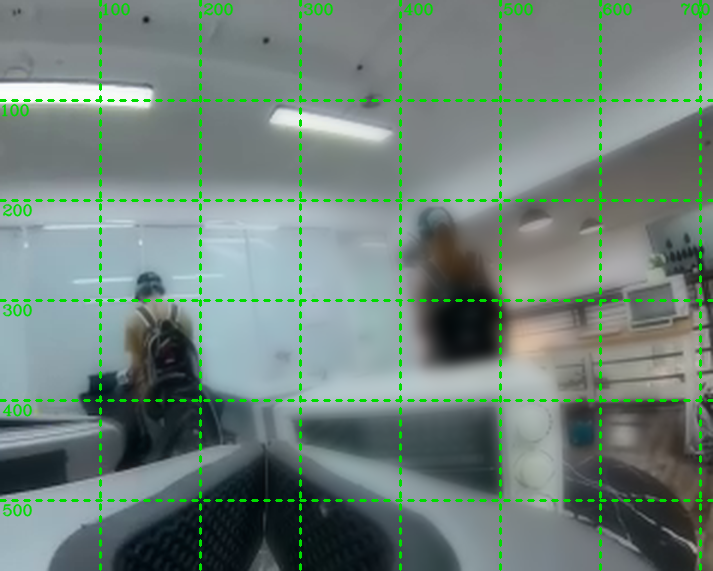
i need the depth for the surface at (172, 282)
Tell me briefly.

2.84 m or so.

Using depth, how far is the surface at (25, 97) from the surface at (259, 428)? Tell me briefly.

Looks like 2.79 m.

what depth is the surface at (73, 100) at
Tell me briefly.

Depth: 1.59 m.

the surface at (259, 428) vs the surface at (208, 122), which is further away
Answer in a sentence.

The surface at (208, 122) is further away.

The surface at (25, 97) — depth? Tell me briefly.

Close to 1.36 m.

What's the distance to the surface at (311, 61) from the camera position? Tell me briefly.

Maybe 3.06 m.

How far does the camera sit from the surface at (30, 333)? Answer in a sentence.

I'd estimate 1.94 m.

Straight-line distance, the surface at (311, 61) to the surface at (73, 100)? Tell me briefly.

Straight line: 2.30 m.

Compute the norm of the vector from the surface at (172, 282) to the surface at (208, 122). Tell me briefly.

About 1.75 m apart.

